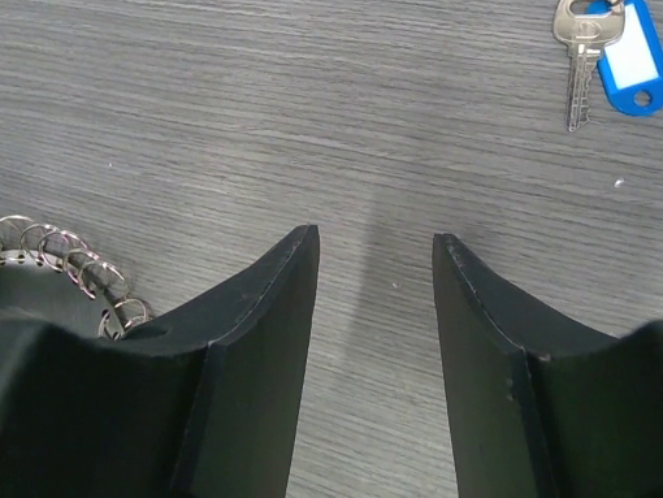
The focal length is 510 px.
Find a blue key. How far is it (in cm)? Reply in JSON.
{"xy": [635, 72], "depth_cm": 18.3}
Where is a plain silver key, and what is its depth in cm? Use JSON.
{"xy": [585, 35], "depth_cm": 18.9}
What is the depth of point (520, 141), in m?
0.19
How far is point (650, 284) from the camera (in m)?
0.18
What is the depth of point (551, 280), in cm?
18.4
